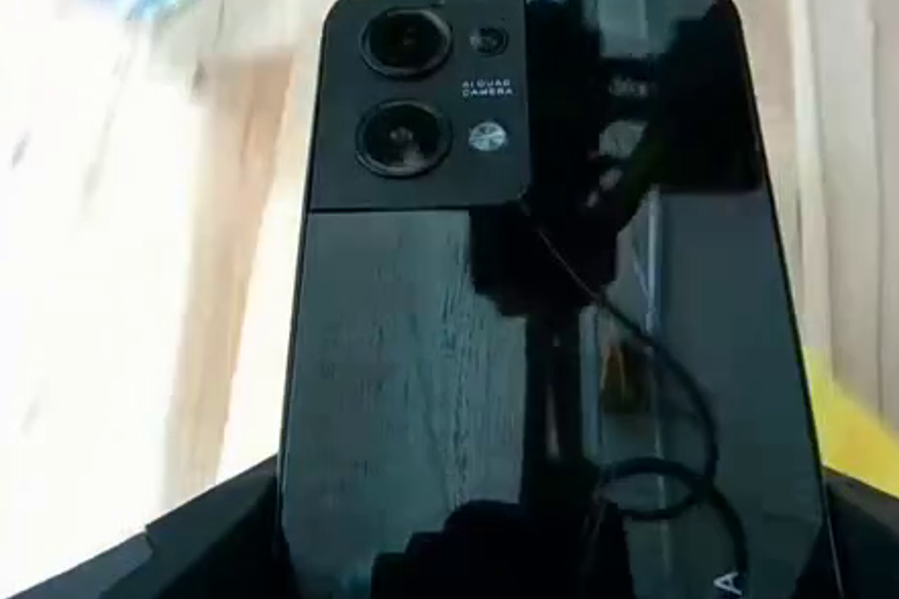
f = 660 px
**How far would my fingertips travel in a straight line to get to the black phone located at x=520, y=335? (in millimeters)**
32

